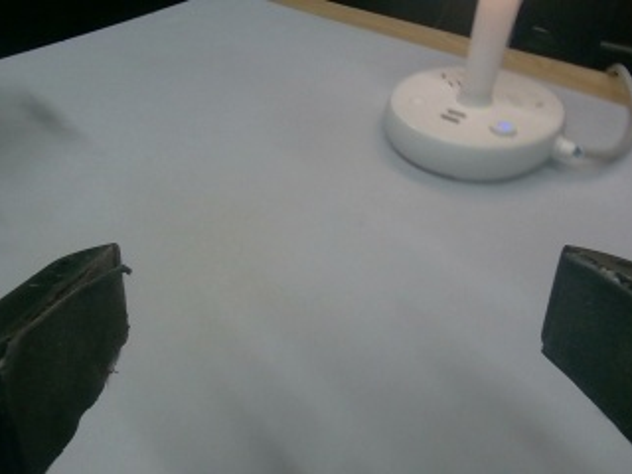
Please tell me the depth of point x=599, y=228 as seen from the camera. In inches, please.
The depth is 10 inches.
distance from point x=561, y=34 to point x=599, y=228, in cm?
About 182 centimetres.
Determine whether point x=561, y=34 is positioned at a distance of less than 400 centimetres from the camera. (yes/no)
yes
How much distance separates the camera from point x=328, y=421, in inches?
The depth is 7 inches.
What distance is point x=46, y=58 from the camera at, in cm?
Roughly 46 centimetres.
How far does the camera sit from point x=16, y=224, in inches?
11 inches, roughly.
